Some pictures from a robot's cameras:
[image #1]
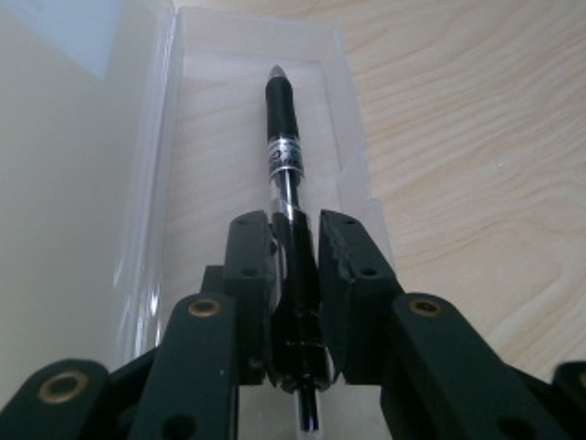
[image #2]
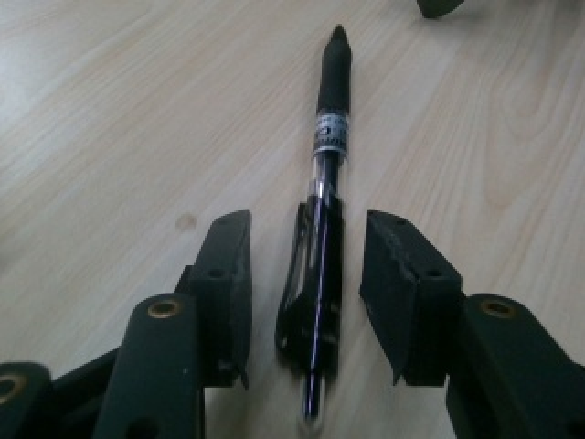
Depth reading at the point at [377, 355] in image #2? about 0.107 metres
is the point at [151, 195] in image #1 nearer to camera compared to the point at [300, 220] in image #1 no
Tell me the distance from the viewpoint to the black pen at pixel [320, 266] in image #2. about 0.110 metres
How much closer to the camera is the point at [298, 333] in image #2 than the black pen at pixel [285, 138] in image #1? 0.026 metres
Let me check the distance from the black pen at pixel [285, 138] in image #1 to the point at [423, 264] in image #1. about 0.069 metres
